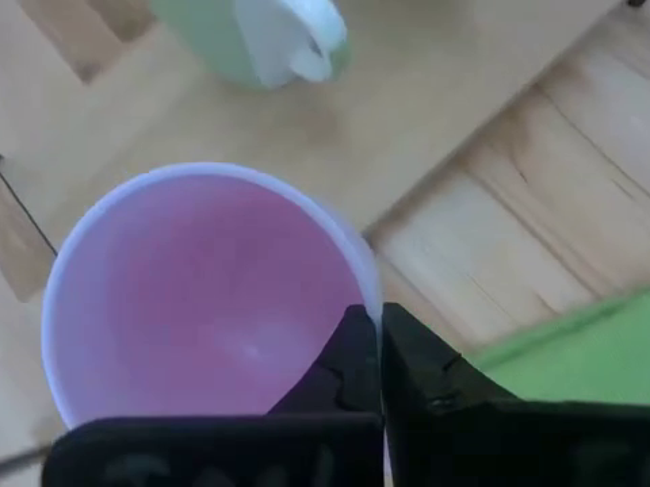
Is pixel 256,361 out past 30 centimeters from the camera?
no
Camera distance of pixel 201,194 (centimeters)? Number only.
12.1
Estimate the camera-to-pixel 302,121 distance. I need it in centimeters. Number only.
26.7
